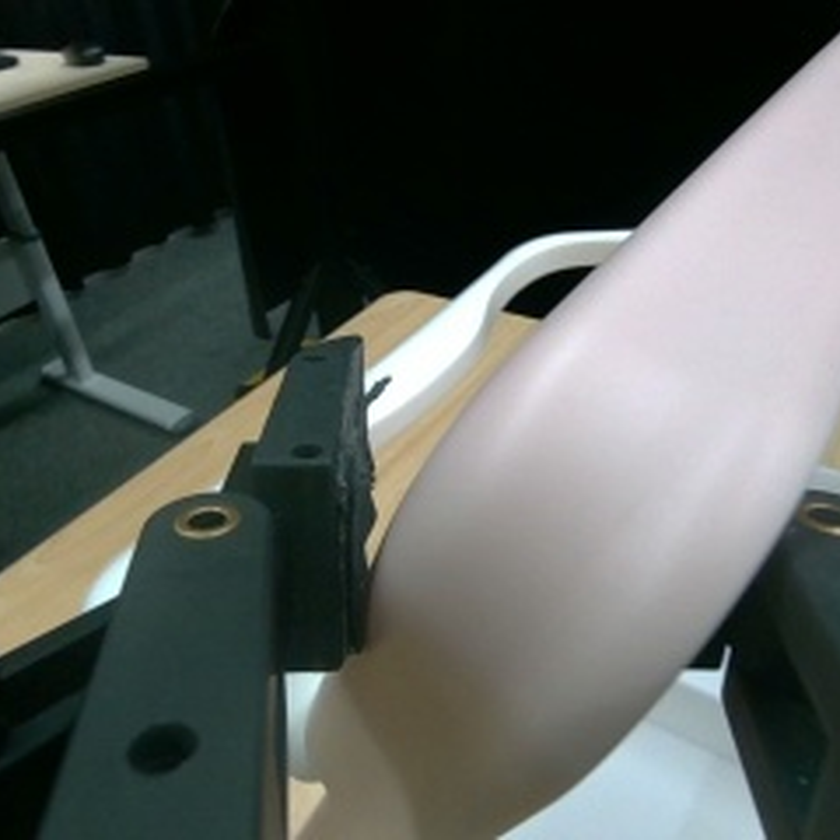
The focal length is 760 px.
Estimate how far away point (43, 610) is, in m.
0.421
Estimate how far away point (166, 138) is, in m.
2.357
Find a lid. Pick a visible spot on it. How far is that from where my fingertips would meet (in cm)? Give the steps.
Where the fingertips would meet: at (454, 387), depth ≈ 10.8 cm
Lid: at (659, 390), depth ≈ 7.4 cm
Forward = object depth − fingertip depth = 7.4 − 10.8 = -3.4 cm
Right of the fingertips ≈ 1.9 cm
Down from the fingertips ≈ 0.2 cm
Distance = √(forward² + right² + down²) = √((-3.4)² + 1.9² + 0.2²) = 3.9 cm
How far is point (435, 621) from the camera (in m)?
0.077
